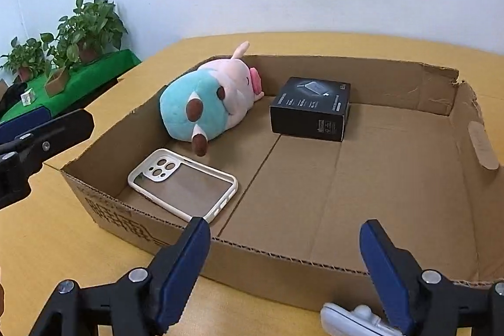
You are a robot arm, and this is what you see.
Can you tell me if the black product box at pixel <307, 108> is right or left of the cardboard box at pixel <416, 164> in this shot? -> Left.
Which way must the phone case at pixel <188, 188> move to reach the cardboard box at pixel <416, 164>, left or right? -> Right.
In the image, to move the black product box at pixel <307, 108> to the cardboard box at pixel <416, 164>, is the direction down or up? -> Down.
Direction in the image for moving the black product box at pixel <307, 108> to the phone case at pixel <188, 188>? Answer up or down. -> Down.
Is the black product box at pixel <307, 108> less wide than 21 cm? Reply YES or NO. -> YES.
